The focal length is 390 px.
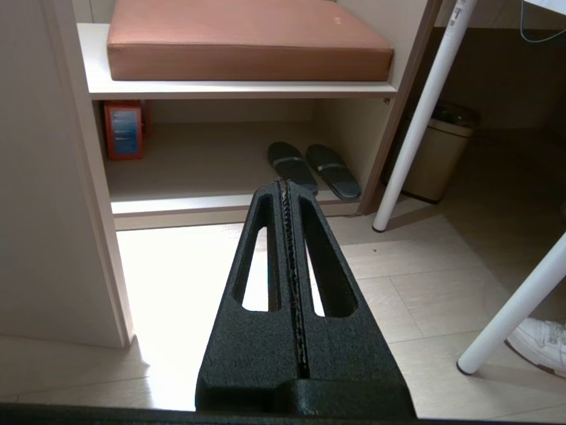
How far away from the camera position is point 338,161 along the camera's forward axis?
1.349 metres

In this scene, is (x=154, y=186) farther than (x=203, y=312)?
Yes

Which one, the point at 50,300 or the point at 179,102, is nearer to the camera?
the point at 50,300

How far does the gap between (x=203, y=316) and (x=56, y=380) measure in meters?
0.340

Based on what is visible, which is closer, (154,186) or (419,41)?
(419,41)

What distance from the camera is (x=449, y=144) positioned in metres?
1.283

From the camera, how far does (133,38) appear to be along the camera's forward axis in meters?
0.858

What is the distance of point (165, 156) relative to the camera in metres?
1.290

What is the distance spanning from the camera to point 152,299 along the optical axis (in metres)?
0.956

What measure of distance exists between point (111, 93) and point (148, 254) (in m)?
0.436

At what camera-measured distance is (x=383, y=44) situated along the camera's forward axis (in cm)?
104.4

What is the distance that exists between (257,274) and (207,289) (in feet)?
0.442

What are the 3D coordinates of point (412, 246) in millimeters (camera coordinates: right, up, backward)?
(387, -104, -1229)

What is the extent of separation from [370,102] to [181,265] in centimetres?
70.5

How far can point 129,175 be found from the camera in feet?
3.958

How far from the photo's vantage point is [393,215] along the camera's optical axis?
1.326m

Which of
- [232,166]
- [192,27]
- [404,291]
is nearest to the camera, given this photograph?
[192,27]

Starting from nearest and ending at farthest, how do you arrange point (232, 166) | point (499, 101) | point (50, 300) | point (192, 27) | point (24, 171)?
point (24, 171)
point (50, 300)
point (192, 27)
point (232, 166)
point (499, 101)

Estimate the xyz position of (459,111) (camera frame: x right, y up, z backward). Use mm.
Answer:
(552, 318, -1301)

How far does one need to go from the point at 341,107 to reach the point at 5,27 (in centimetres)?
105.6

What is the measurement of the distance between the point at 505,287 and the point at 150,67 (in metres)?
1.100

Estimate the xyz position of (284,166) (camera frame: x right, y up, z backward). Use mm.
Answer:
(3, 150, -1302)

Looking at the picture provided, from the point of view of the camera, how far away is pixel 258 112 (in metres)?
1.498
